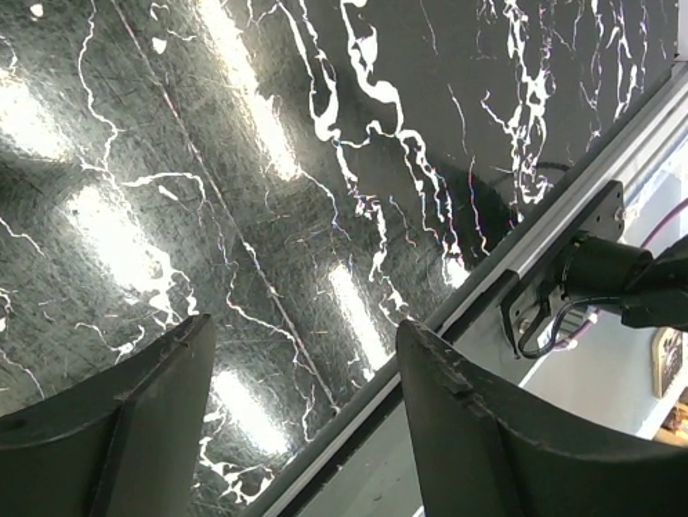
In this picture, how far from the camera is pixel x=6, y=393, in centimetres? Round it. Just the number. 22
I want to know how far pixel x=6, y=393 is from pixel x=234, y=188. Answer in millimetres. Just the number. 139
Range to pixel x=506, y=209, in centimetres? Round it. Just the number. 44
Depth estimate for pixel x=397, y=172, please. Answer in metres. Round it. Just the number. 0.35
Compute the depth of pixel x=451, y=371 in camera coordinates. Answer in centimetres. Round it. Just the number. 10
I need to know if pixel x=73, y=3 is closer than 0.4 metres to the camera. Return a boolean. True
